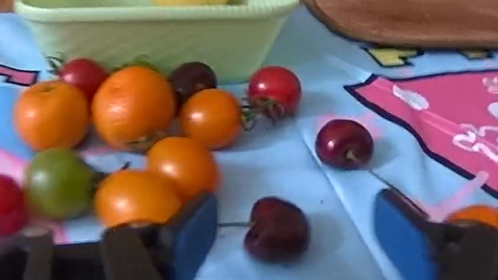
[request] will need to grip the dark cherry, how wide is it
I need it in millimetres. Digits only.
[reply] 23
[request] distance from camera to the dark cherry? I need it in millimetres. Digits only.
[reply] 167
